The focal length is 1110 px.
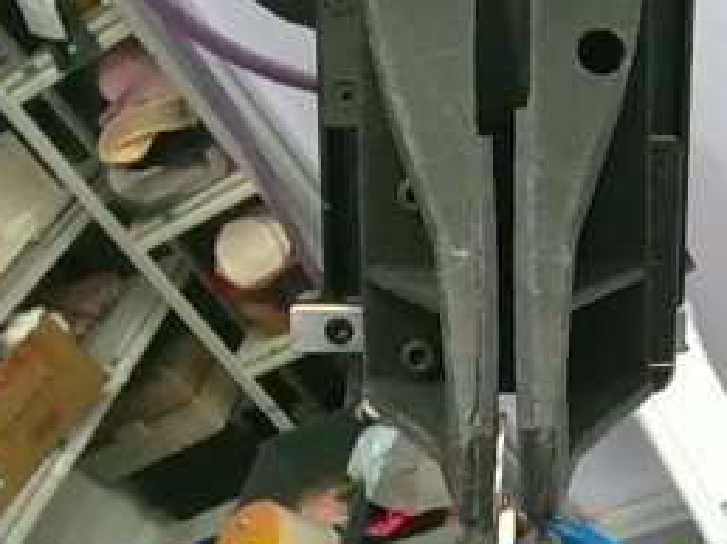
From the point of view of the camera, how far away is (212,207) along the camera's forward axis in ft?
8.107

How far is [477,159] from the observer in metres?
0.175

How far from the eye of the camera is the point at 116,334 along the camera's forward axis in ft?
8.916

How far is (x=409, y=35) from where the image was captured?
18.8 centimetres

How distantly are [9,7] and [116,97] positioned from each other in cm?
33.7

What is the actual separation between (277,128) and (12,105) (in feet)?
6.266

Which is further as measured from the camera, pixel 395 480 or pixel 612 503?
pixel 395 480

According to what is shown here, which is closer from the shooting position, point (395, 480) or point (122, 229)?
point (395, 480)

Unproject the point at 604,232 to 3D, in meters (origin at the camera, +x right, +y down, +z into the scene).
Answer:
(0.045, -0.007, 0.204)

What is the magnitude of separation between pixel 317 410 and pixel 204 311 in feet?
1.203

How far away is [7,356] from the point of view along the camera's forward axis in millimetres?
2381

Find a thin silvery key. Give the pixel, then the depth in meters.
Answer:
[500, 525], 0.143 meters

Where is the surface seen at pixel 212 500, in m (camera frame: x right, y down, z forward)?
(-0.398, 0.611, 3.009)

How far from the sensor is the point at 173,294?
107.01 inches

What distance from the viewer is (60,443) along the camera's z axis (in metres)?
2.404

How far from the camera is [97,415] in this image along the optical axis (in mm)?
2508

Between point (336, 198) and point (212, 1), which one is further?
point (212, 1)

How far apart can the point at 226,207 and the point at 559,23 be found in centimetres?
230.9
